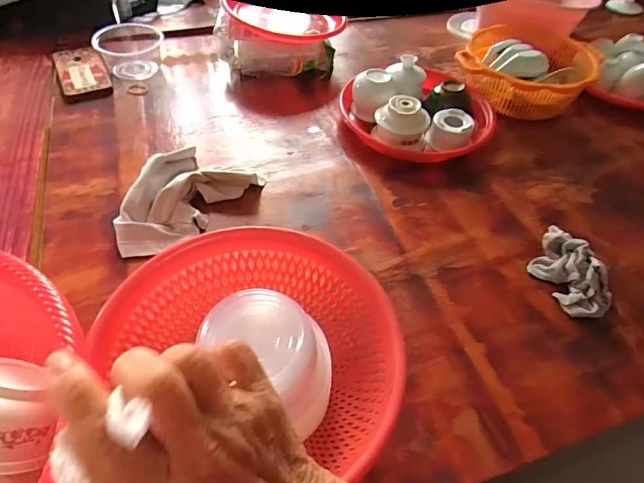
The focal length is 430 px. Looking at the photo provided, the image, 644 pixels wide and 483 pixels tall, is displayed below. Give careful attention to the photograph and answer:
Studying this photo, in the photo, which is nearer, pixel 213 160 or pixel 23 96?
pixel 213 160

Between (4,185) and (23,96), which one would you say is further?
(23,96)

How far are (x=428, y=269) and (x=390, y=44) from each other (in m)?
0.59

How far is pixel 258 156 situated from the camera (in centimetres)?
66.0

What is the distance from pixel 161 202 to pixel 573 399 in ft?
1.69

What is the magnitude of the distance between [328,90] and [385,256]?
0.40 m

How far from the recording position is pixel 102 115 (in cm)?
70.6

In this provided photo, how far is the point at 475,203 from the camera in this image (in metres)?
0.61

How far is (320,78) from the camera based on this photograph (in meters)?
0.81

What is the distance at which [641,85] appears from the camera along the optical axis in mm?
778

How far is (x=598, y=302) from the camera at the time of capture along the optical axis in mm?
502

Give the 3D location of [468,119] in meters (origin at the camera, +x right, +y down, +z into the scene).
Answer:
(0.230, -0.192, 0.681)

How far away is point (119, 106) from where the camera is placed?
2.339 feet

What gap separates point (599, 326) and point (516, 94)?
39.4 cm

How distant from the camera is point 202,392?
0.20 meters

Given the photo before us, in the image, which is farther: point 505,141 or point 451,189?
point 505,141

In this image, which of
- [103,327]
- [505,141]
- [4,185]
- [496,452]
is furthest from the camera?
[505,141]

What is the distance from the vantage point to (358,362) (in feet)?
1.38

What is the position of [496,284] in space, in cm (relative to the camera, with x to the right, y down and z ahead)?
(20.9, 5.2, 52.2)

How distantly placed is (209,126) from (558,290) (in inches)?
21.77

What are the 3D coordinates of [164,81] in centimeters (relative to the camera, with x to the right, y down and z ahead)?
(-28.0, -28.5, 77.0)

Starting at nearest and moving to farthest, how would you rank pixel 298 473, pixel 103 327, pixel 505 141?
1. pixel 298 473
2. pixel 103 327
3. pixel 505 141

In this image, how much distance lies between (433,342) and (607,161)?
0.41 m
